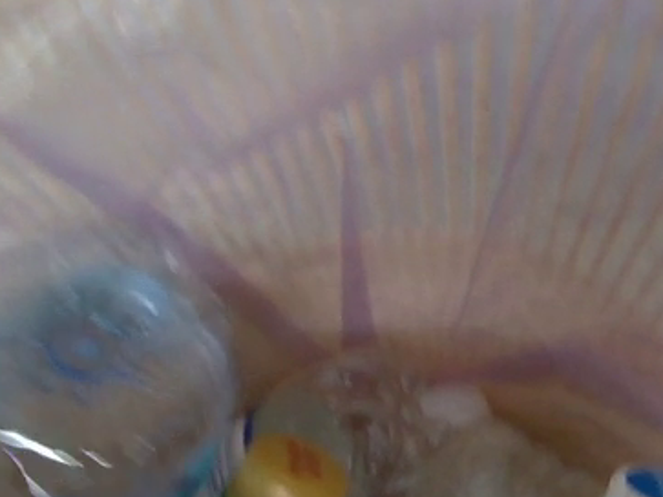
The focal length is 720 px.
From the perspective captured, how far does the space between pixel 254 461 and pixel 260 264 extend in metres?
0.056

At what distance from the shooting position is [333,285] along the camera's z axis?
0.192 meters

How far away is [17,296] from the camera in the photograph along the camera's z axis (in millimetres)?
159

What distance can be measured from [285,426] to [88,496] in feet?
0.247

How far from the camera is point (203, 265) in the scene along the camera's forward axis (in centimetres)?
17.4

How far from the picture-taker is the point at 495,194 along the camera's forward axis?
14.1 centimetres

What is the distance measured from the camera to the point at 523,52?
108 millimetres

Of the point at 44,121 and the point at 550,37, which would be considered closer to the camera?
the point at 550,37

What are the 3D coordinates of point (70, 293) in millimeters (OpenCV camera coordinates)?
(-56, 10, 157)

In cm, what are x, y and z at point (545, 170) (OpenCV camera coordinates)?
(3.8, -1.4, 12.8)

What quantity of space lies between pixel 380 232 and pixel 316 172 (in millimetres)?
26

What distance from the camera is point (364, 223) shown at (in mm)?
164

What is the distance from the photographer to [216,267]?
0.177m

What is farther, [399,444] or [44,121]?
[399,444]

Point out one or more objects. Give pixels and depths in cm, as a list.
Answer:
- pink bin [610,154]: 11.5 cm

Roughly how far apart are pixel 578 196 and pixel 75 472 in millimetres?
113

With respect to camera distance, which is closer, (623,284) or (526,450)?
(623,284)

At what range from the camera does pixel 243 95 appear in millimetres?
129
